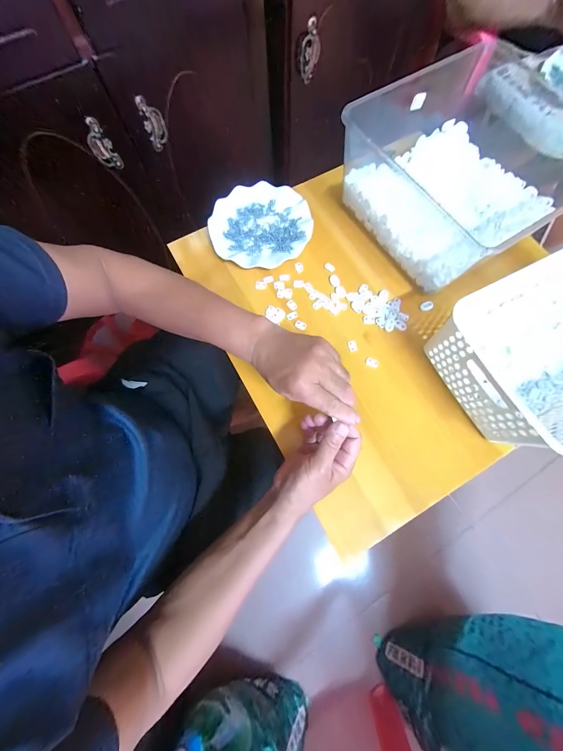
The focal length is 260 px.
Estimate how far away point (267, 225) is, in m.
0.465
